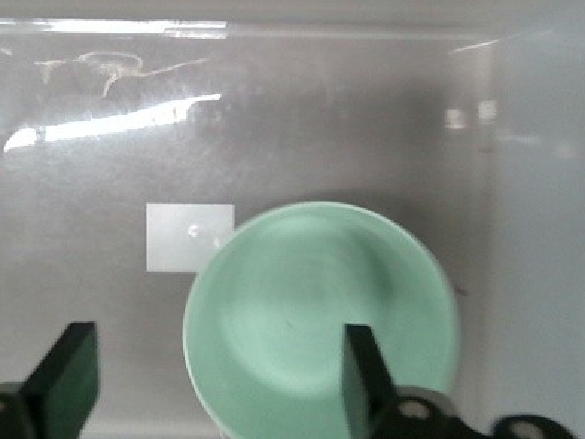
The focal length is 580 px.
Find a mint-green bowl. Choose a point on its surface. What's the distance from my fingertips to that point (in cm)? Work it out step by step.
Where the fingertips would meet: pixel (218, 371), depth ≈ 16.4 cm
Mint-green bowl: pixel (311, 267), depth ≈ 29.9 cm
Ahead = object depth - fingertip depth = 29.9 - 16.4 = 13.5 cm
Right of the fingertips ≈ 4.0 cm
Down from the fingertips ≈ -0.4 cm
Straight-line distance = √(ahead² + right² + down²) = √(13.5² + 4.0² + (-0.4)²) = 14.1 cm
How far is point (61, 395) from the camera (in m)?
0.130
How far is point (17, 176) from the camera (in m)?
0.297
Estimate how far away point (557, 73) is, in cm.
24.0
